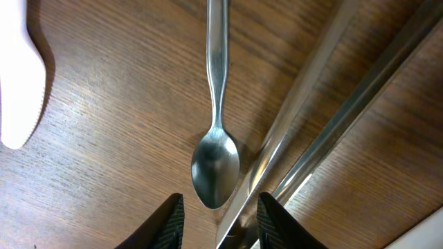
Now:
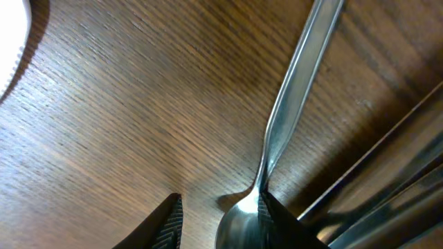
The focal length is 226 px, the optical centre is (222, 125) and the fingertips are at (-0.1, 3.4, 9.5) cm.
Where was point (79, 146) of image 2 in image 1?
[90, 145]
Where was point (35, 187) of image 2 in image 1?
[70, 178]
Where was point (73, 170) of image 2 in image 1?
[91, 162]
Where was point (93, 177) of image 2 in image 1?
[104, 165]
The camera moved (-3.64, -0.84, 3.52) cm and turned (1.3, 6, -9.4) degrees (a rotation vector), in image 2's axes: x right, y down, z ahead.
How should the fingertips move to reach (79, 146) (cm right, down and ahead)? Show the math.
In image 1: (90, 145)
Lens distortion: small
With the camera's turn undone = (90, 145) rotated by (-1.3, -6, 9.4) degrees = (54, 126)
Disparity in x = 54 - 79 = -25 px
Pixels from centre = 54 - 222 = -168 px
Depth = (focal length · move right - pixels from centre · move ahead) / disparity = (226 · (-3.64) - (-168) · 3.52) / (-25) = (-822.64 - (-591.36)) / (-25) = -231.28 / (-25) = 9.3 cm
Right of the camera = (x - centre x) · depth / focal length = (79 - 222) · 9.3 / 226 = -5.9 cm
Down from the camera = (y - centre y) · depth / focal length = (146 - 125) · 9.3 / 226 = 0.9 cm
From the fingertips = (right, down, depth) - fingertips = (-5.9, 0.9, 9.3) - (-0.1, 3.4, 9.5) = (-5.8, -2.5, -0.2) cm
Between the fingers? no
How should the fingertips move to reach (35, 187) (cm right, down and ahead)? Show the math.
In image 1: (70, 178)
Lens distortion: small
With the camera's turn undone = (70, 178) rotated by (-1.3, -6, 9.4) degrees = (24, 158)
Disparity in y = 158 - 187 = -29 px
Pixels from centre = 158 - 125 = 33 px
Depth = (focal length · move down - pixels from centre · move ahead) / disparity = (226 · (-0.84) - 33 · 3.52) / (-29) = (-189.84 - 116.16) / (-29) = -306 / (-29) = 10.6 cm
Right of the camera ≈ -8.9 cm
Down from the camera ≈ 3.0 cm
From the fingertips = (right, down, depth) - fingertips = (-8.9, 3.0, 10.6) - (-0.1, 3.4, 9.5) = (-8.8, -0.4, 1.1) cm
Between the fingers? no
